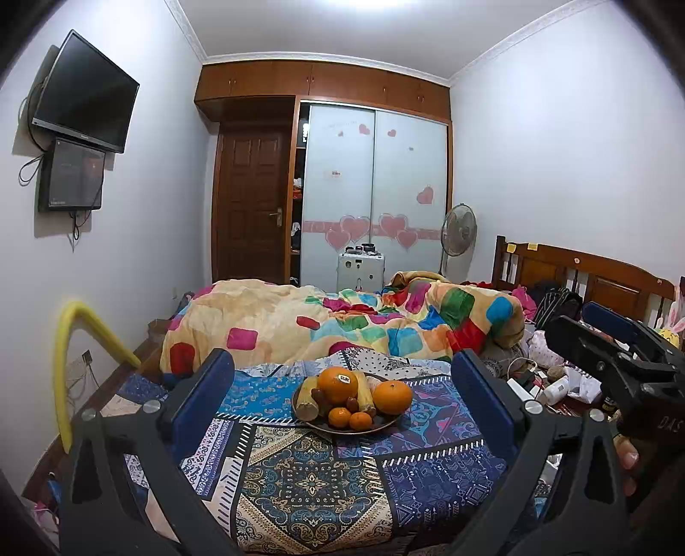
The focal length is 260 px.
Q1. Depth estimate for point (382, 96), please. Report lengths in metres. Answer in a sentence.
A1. Point (382, 96) sits about 2.05 meters away.

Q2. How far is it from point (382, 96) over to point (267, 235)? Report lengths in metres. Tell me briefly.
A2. About 1.86 meters apart.

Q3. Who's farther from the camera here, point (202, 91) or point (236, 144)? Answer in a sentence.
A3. Point (236, 144) is the more distant one.

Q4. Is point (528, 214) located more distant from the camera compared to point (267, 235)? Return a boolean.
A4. false

